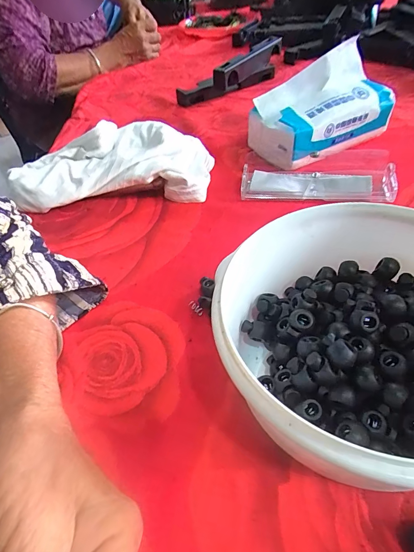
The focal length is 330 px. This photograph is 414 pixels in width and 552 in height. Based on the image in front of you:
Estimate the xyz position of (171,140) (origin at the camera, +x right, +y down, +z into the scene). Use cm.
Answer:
(-4.1, -15.7, 38.6)

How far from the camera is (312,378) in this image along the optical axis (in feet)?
0.611

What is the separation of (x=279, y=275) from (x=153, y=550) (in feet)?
0.604

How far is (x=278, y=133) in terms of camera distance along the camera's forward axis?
379 mm

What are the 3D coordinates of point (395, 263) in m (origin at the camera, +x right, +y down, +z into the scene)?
(0.130, -0.009, 0.230)

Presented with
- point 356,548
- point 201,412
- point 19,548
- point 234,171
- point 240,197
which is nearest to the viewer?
point 19,548

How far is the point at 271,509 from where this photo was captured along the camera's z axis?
0.580 feet

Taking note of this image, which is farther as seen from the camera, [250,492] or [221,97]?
[221,97]

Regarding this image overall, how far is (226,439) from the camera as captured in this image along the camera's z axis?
202 millimetres

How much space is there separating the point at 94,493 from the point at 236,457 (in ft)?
0.268

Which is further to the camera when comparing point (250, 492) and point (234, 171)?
point (234, 171)

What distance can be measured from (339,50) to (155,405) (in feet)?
1.334

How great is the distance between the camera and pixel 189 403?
221mm

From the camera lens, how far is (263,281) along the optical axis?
0.250 m

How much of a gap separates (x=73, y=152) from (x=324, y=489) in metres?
0.419

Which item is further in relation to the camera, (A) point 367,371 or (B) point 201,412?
(B) point 201,412

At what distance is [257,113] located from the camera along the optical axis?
1.315 feet

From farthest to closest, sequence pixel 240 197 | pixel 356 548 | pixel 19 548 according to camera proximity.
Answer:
pixel 240 197 > pixel 356 548 > pixel 19 548

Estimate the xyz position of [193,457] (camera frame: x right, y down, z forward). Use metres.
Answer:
(-0.008, 0.108, 0.197)

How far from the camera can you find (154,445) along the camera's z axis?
0.669ft

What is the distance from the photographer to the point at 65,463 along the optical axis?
152 millimetres

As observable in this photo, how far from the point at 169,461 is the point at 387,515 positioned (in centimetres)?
11.7

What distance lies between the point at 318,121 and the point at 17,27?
0.635 meters
